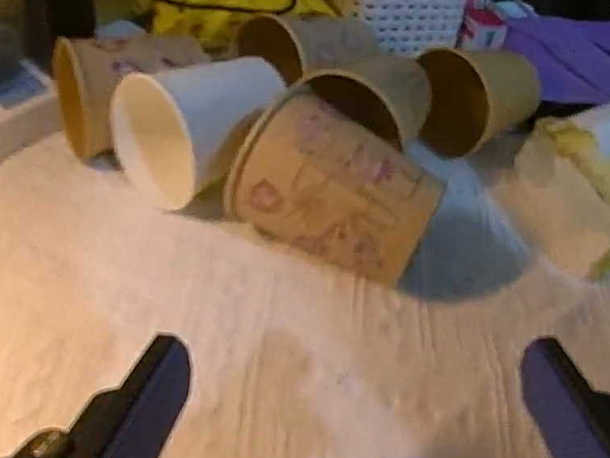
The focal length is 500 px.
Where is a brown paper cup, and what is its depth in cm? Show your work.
Location: (312, 179)
Opposite edges: (246, 140), (424, 230)
Span in pixels = √((424 - 246)² + (230 - 140)²) = 199 px
Actual span ≈ 8.4 cm
Depth = focal length · actual span / span in pixels = 500 · 8.4 / 199 = 21.1 cm
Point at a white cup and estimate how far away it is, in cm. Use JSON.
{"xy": [182, 124], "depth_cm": 21.2}
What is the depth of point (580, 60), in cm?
38.8
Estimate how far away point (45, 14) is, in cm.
24.9
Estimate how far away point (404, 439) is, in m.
0.182
